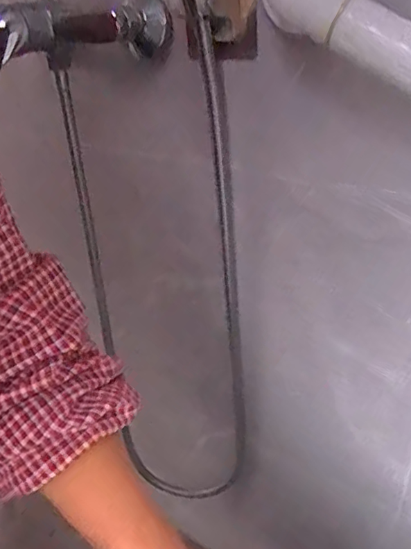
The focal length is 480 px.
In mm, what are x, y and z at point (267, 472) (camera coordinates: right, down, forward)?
(91, 289, 699)

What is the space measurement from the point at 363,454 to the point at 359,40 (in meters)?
0.452

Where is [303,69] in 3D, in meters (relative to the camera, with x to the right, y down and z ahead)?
(0.076, -0.158, 0.372)

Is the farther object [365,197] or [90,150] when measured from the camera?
[90,150]

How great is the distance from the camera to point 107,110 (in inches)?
21.41

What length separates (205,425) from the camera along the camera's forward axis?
0.745 m

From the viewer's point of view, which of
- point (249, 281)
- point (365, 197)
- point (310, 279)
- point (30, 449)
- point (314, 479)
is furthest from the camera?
point (314, 479)

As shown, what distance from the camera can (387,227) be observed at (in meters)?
0.420

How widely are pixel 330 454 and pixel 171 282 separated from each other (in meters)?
0.300

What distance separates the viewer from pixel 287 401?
0.599m

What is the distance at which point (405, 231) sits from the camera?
41.2 cm

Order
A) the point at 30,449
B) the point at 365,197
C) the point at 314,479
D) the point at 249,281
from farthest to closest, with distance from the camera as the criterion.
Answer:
1. the point at 314,479
2. the point at 249,281
3. the point at 365,197
4. the point at 30,449

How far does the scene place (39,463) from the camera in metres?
0.276

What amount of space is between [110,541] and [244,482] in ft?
1.589

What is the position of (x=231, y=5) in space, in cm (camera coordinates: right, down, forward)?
(2.1, -21.8, 39.2)

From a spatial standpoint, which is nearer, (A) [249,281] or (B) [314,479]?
(A) [249,281]

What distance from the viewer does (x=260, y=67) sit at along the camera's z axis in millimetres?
400

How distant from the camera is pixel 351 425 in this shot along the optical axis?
550mm

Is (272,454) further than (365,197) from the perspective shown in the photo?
Yes

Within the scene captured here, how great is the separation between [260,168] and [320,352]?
21.2 centimetres

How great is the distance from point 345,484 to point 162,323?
32.5 centimetres

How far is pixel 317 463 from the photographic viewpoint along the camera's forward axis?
2.043 feet

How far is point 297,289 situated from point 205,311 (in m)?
0.173
